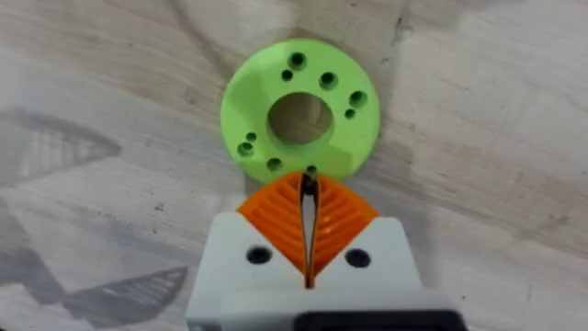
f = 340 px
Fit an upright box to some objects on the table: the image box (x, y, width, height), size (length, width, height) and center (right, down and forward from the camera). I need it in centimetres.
- green plastic ring: [220, 40, 159, 143], [8.4, 7.4, 3.1], [0.5, -3.0, 18.6] cm

